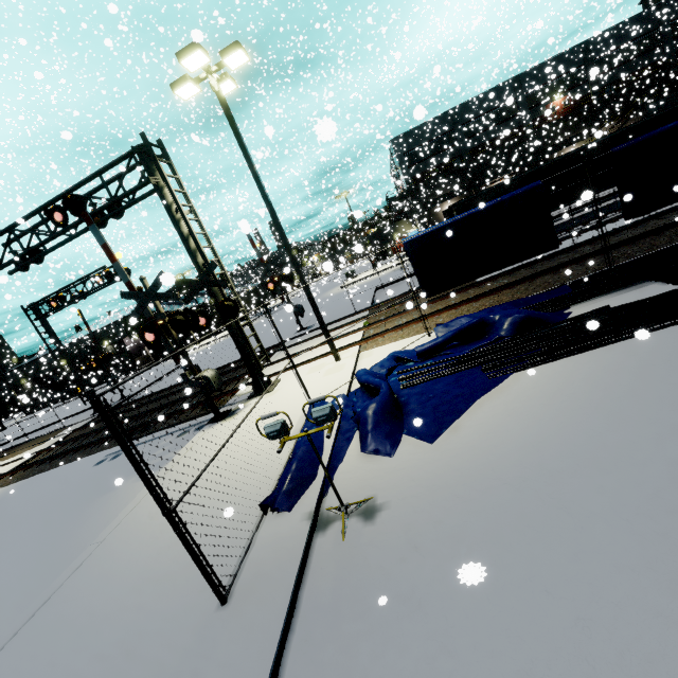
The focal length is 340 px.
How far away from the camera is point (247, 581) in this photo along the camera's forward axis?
14.5 feet

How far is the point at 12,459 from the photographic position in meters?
21.6

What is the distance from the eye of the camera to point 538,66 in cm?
4181

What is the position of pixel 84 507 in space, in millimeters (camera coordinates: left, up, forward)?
(7357, -4879, 9789)

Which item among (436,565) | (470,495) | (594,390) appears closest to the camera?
(436,565)

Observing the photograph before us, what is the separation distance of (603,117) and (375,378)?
54851mm

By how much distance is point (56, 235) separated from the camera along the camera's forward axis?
453 inches

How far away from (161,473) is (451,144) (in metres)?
51.1

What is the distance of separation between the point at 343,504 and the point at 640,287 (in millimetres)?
8574

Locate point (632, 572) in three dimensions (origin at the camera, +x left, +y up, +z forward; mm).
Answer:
(-2542, -2020, 2932)

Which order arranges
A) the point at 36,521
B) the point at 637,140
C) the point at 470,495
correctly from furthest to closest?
the point at 36,521 > the point at 637,140 > the point at 470,495

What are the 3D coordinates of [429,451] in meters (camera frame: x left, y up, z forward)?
(-1.49, -1.86, 5.57)

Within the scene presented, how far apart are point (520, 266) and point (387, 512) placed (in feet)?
39.6

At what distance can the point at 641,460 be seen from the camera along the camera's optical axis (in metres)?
3.88

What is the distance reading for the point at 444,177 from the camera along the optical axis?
46562 mm

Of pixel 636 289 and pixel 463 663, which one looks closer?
pixel 463 663

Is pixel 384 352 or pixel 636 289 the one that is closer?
pixel 636 289

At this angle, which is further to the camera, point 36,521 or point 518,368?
point 36,521

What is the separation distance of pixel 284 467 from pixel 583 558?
487 centimetres

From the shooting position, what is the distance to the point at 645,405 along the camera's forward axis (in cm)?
463

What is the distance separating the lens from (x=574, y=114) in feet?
132

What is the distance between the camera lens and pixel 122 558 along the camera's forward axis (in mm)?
6070

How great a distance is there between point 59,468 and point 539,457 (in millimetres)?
19193
